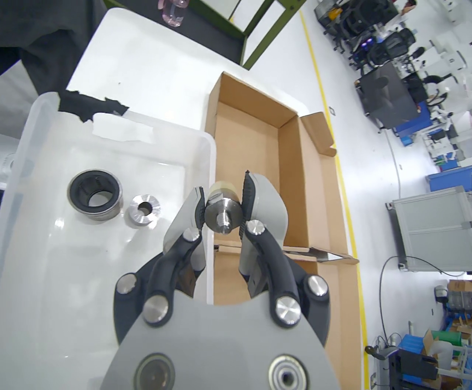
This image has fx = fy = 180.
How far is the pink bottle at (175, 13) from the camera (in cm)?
66.3
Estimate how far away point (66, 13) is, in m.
0.293
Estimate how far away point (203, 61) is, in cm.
41.5
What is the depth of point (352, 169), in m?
2.056
